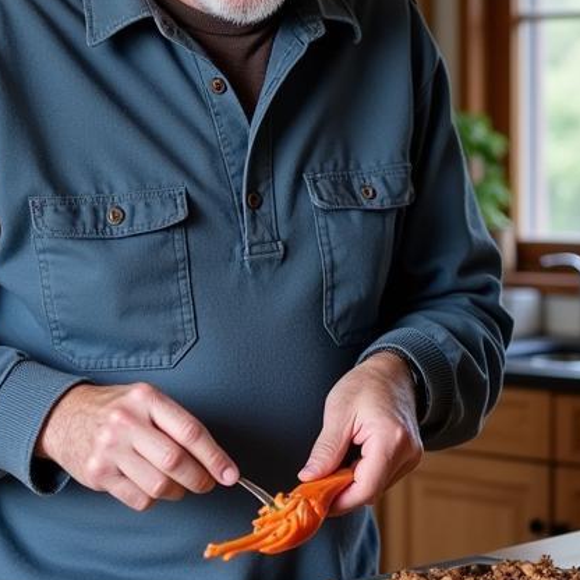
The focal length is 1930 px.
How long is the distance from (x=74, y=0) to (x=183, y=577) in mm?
641

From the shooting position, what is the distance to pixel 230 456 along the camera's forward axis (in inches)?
81.7

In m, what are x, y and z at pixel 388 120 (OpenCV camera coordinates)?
(0.12, -0.20, 2.30)

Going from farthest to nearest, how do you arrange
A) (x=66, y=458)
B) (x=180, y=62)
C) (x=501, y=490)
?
(x=501, y=490), (x=180, y=62), (x=66, y=458)

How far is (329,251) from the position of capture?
2169 mm

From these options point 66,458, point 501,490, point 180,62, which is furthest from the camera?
point 501,490

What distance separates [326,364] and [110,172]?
1.06 feet

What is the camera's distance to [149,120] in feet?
6.95

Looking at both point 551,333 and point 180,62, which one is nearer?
point 180,62

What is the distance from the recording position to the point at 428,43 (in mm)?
2425

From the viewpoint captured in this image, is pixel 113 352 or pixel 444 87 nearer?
pixel 113 352

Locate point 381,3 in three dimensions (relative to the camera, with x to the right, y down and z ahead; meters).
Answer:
(0.11, -0.36, 2.39)

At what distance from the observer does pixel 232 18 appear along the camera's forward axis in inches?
84.2

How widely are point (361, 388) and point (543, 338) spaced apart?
3.12 meters

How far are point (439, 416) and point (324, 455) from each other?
0.27 m

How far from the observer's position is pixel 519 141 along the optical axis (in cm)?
523

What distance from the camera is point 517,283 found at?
5111 millimetres

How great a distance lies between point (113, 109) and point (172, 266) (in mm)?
186

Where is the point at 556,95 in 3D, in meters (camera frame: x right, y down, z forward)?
(0.72, -0.53, 5.20)

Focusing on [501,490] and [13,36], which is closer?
[13,36]

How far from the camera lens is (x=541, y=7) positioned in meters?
5.20

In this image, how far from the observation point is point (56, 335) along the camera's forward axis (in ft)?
6.76

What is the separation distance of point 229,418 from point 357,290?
0.23 m
